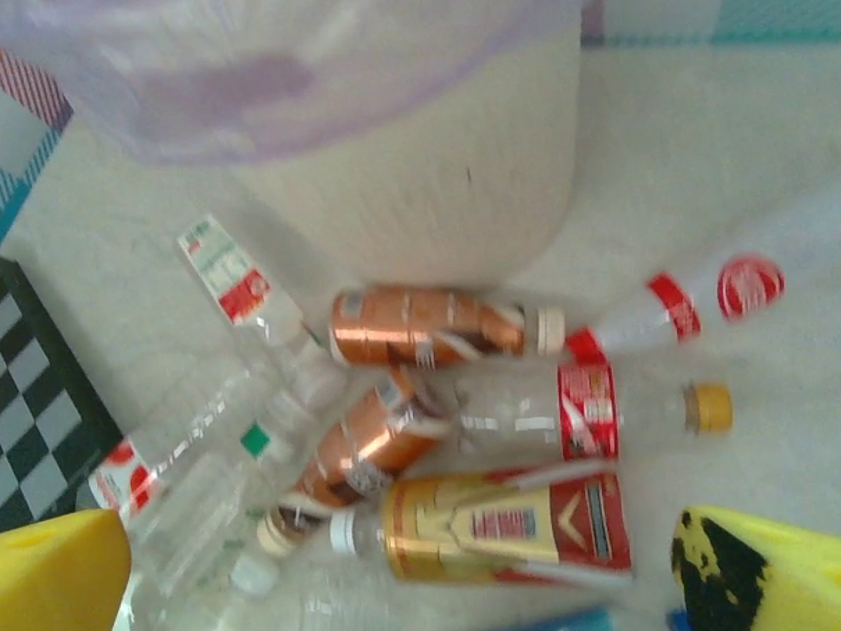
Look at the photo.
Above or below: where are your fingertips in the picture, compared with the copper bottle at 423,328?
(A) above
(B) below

(B)

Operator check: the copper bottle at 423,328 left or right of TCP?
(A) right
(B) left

(A)

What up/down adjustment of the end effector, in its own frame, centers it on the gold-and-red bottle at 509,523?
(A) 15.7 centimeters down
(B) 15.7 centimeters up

(A)

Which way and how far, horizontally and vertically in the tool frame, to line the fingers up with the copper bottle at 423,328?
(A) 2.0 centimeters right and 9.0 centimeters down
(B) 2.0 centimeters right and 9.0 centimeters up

(A)

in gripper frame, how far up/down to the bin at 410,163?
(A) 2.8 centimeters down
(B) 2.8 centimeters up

(B)

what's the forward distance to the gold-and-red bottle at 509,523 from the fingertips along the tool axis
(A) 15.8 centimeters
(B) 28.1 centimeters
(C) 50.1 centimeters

(A)

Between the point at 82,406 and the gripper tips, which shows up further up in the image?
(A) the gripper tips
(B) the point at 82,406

(B)

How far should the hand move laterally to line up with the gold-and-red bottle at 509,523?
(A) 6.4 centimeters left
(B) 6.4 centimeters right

(B)

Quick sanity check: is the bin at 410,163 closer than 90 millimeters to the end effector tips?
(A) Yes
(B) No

(B)

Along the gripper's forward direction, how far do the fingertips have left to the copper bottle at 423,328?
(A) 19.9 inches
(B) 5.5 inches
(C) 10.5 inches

(C)

